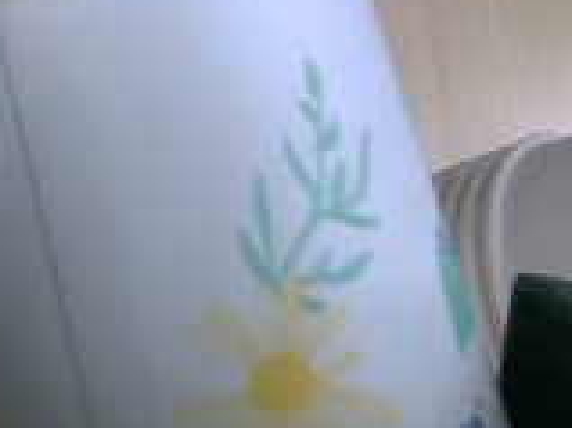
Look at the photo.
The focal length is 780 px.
For this image, determine the depth of the spot at 116,300. [millimeters]
=> 63 millimetres
For this image, determine the depth of the spot at 170,397. [millimeters]
=> 65 millimetres
For this image, determine the depth of the spot at 555,325. [millimeters]
=> 89 millimetres
For this image, determine the depth of the spot at 5,303. [millimeters]
=> 64 millimetres
For this image, determine the depth of the spot at 167,293. [millimeters]
=> 64 millimetres
For this image, determine the depth of the spot at 232,393. [millimeters]
=> 66 millimetres
If I'm looking through this camera, how far away is the spot at 44,188 (millimeters)?
=> 62 millimetres
